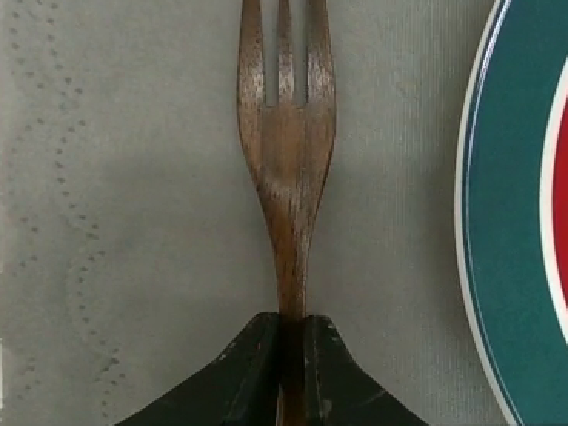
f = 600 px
1. Tell me the distance from the viewpoint to the spot at pixel (344, 257).
a: 14.6 cm
b: 50.2 cm
c: 22.0 cm
d: 33.2 cm
a
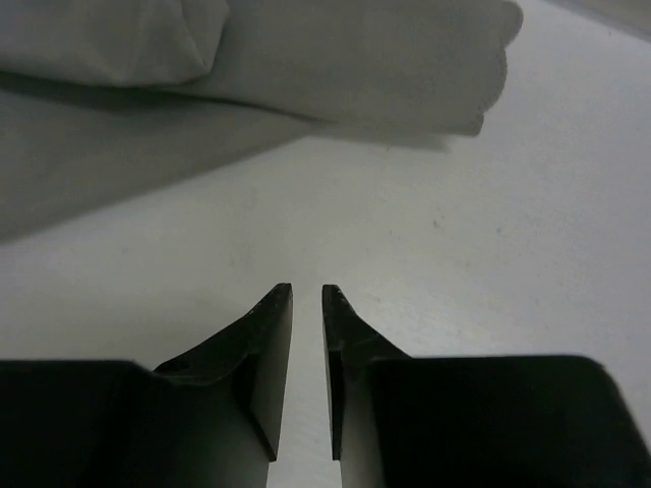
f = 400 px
2. Tell me the distance from the viewpoint to the spot at pixel (301, 312).
a: 13.1 cm
b: 42.3 cm
c: 23.6 cm
c
